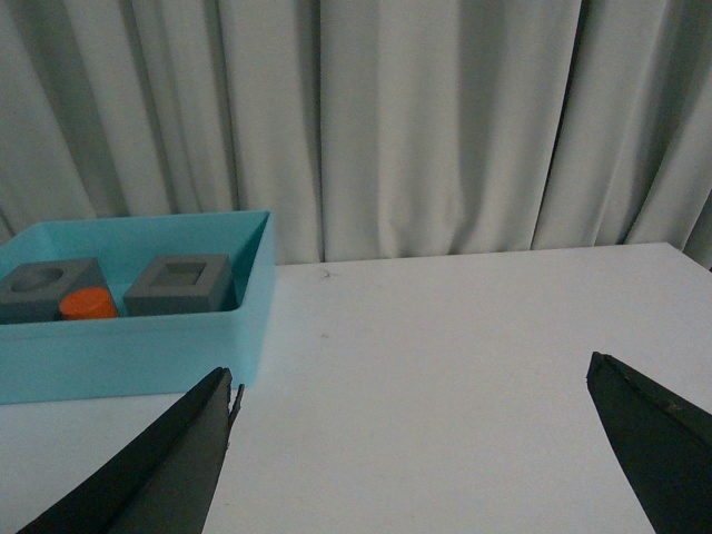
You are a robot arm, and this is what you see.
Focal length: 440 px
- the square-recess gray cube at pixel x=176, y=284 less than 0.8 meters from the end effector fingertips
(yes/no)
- Yes
